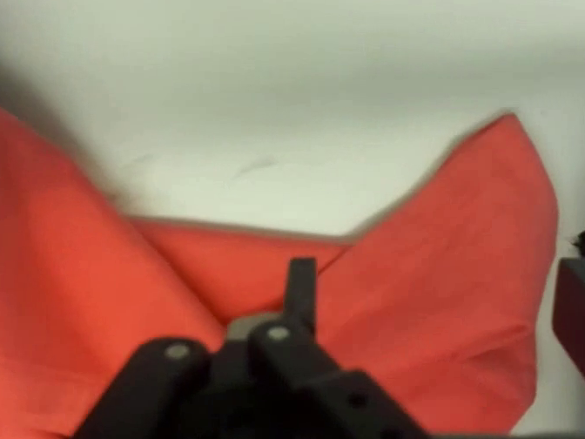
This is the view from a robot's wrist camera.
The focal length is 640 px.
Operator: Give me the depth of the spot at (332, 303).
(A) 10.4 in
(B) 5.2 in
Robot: A
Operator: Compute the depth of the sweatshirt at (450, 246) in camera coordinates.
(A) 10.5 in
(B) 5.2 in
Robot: A
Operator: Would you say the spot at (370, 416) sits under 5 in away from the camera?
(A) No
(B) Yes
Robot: B
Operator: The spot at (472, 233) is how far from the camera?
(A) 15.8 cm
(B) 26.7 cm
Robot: B
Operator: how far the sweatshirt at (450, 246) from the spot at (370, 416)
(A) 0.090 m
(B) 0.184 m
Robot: B
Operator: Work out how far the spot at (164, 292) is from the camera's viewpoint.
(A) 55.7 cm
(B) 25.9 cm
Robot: B
